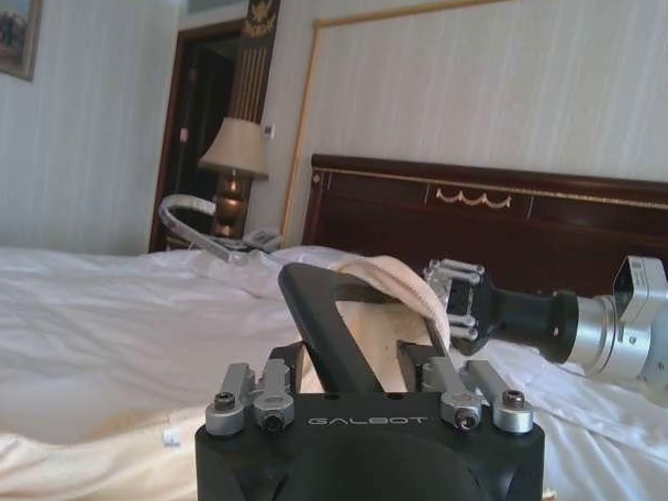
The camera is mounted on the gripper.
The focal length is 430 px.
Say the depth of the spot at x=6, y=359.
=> 580 mm
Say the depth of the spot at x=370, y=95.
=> 2387 mm
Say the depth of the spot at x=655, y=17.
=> 1639 mm
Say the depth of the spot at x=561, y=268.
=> 1739 mm
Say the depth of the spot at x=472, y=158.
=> 2028 mm
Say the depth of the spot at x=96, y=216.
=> 3359 mm
